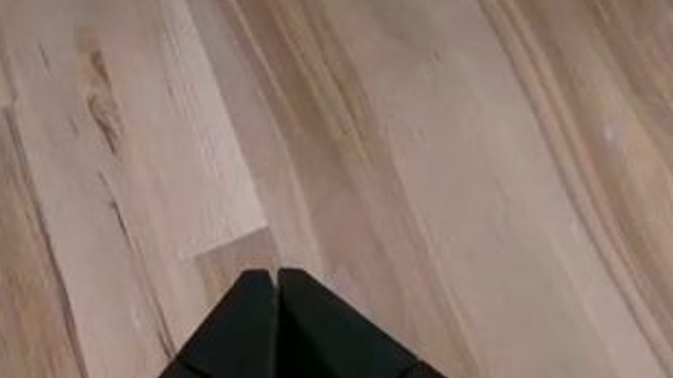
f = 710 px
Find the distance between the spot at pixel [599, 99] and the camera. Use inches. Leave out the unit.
10.3

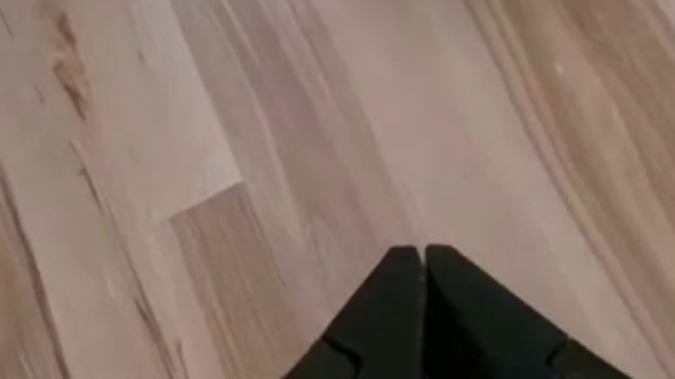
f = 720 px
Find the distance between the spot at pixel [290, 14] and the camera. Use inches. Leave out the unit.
11.1

